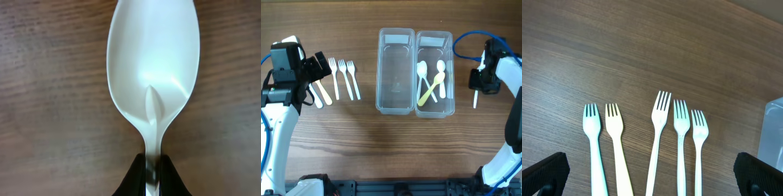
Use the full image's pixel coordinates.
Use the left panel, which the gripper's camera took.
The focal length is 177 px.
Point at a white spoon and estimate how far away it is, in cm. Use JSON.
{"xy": [153, 60], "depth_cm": 8.0}
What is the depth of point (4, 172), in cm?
10.1
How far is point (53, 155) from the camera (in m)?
0.098
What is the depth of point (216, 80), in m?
0.085
